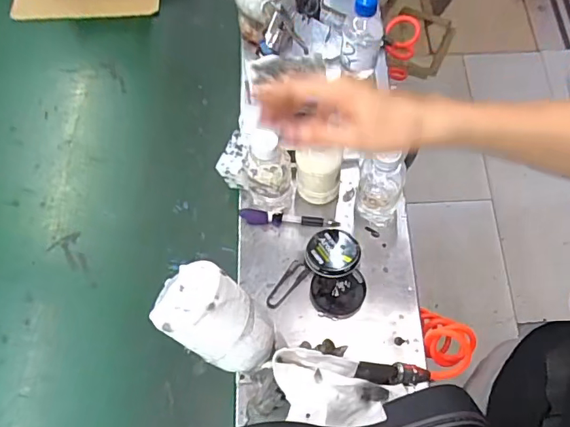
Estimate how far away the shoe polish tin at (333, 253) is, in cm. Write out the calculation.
Edges: (305, 252), (361, 252)
Actual span ≈ 7.2 cm
Span in pixels = 361 - 305 = 56 px
Focal length ≈ 480 px
Depth = focal length × actual span / span in pixels = 480 × 7.2 / 56 = 61.7 cm
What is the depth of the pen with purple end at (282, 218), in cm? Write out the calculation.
Edges: (238, 213), (338, 226)
Actual span ≈ 13.3 cm
Span in pixels = √((338 - 238)² + (226 - 213)²) = 101 px
Depth = focal length × actual span / span in pixels = 480 × 13.3 / 101 = 63.2 cm
